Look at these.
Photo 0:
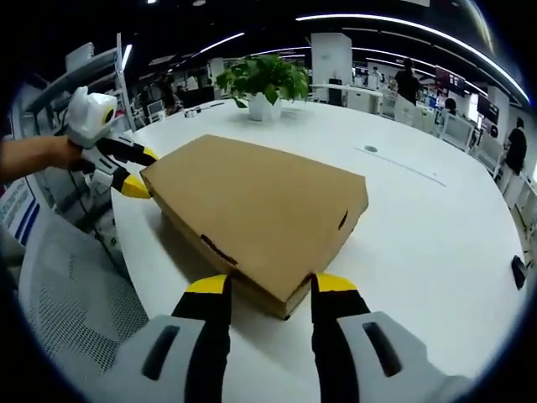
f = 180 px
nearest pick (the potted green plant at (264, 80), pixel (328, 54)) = the potted green plant at (264, 80)
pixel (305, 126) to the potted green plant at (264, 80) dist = 230 mm
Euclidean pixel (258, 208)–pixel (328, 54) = 5943 mm
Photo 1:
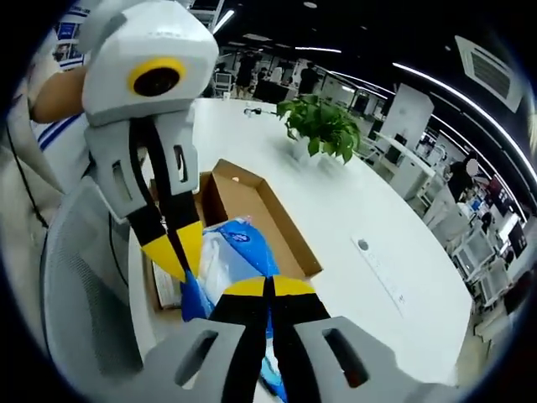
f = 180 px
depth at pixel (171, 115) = 103 mm
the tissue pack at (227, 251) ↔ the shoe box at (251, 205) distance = 277 mm
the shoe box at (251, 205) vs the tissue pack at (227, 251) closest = the tissue pack
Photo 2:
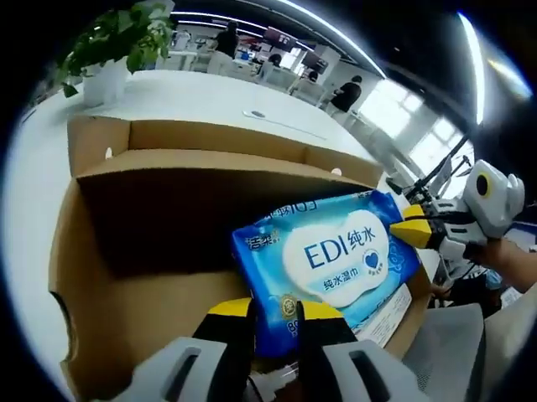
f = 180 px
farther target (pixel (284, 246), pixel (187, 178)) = pixel (284, 246)
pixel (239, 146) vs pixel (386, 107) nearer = pixel (239, 146)
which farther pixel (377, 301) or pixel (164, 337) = pixel (377, 301)
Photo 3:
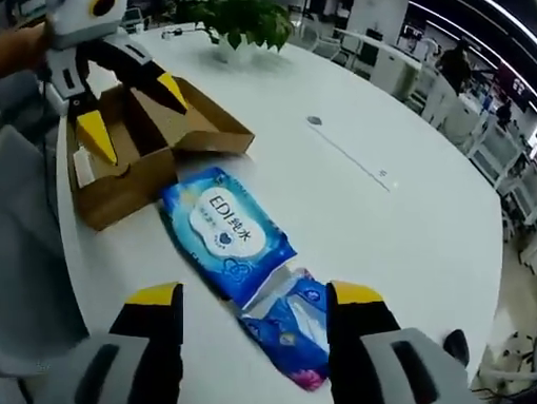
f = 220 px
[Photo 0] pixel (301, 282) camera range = 94 mm
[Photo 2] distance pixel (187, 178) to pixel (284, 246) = 81 mm
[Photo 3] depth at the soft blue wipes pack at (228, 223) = 278 mm
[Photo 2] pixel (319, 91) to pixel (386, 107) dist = 2510 mm
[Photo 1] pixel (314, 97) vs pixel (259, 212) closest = pixel (259, 212)
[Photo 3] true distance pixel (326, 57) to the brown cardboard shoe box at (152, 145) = 2684 mm
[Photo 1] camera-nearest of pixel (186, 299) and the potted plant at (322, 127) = pixel (186, 299)
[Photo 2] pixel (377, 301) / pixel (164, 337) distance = 177 mm
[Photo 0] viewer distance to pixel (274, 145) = 474 mm
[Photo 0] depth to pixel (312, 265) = 101 mm
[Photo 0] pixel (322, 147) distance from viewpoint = 450 mm
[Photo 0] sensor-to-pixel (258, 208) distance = 142 mm
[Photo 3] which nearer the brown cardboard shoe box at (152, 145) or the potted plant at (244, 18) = the brown cardboard shoe box
